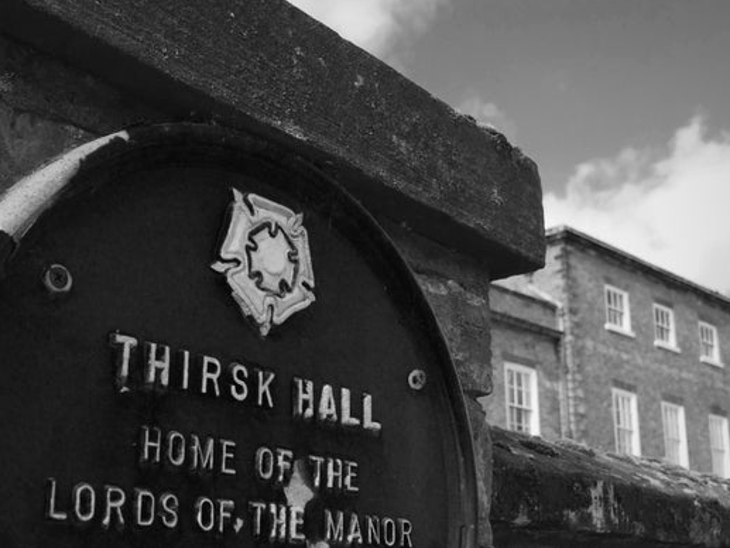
gripper aperture needed for the tudor rose emblem?
91 millimeters
i need the depth for the tudor rose emblem
885 millimeters
How far off is the tudor rose emblem at (266, 260) from the circular plaque at (181, 509)?
188 millimeters
please estimate depth for the circular plaque at (181, 509)
801 millimeters
